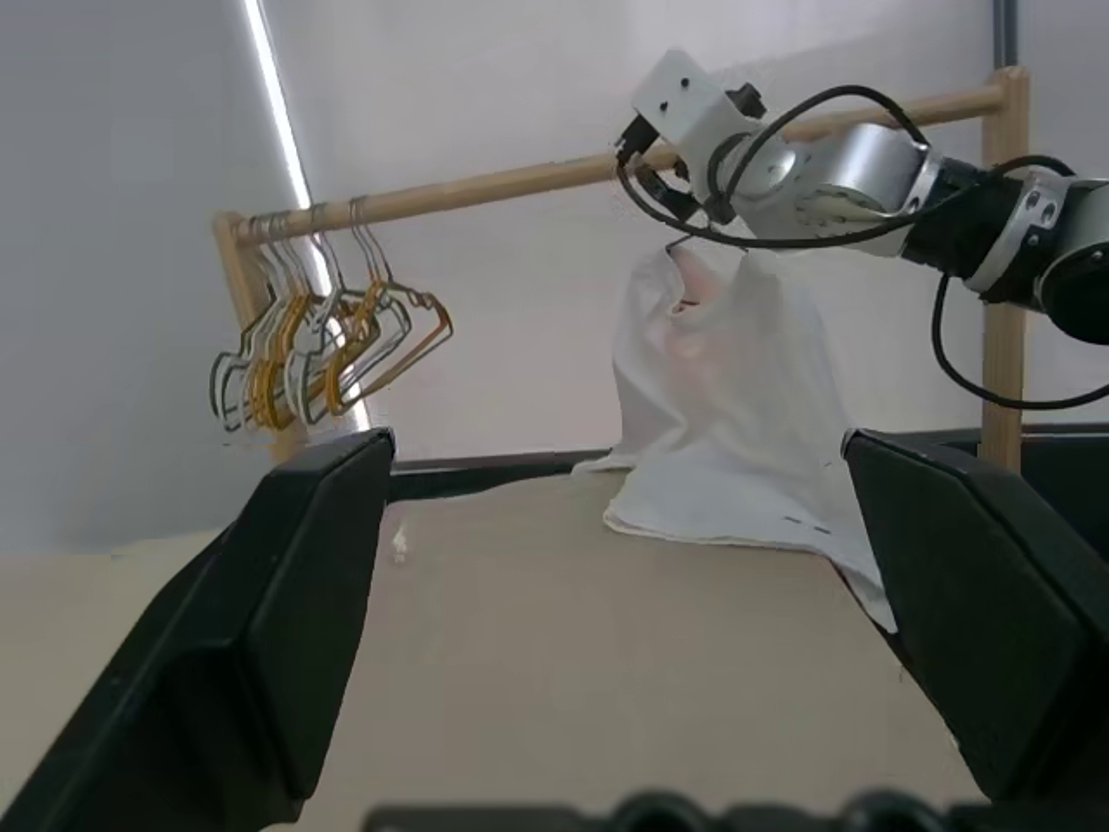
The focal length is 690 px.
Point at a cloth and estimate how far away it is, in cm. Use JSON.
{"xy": [730, 408], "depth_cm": 66.9}
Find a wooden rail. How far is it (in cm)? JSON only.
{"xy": [520, 174], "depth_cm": 68.6}
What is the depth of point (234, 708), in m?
0.064
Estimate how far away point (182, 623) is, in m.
0.062
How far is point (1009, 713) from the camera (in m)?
0.070
